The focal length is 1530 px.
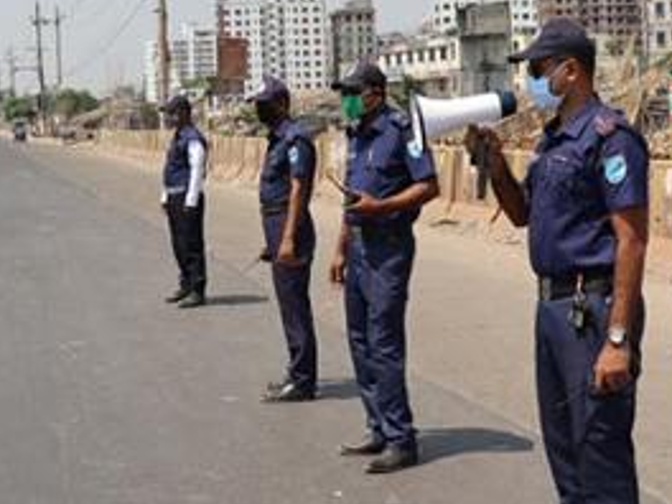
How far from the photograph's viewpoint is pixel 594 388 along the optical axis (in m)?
4.46

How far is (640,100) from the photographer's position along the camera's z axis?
23.8 metres

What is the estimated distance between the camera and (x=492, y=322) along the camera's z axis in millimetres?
11341

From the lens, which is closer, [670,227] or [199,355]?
[199,355]

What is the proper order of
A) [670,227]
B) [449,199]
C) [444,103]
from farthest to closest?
[449,199] > [670,227] > [444,103]

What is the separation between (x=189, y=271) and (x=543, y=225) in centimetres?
793

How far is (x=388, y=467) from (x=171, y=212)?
20.1ft

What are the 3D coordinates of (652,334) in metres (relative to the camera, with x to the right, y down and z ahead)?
(2.12, 0.56, 10.41)

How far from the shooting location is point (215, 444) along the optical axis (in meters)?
7.10

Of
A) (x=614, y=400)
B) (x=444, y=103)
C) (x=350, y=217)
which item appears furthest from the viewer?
(x=350, y=217)

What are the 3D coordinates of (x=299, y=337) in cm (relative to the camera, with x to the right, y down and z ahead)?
(-20, 46, 819)

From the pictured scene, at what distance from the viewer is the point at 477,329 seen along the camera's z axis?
10954 mm

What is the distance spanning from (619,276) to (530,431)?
3.09m

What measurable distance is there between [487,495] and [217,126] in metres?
56.8

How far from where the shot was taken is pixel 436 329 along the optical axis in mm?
10950

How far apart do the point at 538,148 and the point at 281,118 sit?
3.90 meters

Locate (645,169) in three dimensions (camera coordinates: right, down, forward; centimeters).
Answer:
(88, -24, 444)

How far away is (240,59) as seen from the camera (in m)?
62.0

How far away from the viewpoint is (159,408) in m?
7.94

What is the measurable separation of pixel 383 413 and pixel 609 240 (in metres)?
2.18

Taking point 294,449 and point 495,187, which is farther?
point 294,449

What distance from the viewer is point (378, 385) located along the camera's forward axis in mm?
6504

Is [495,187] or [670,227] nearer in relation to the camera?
[495,187]
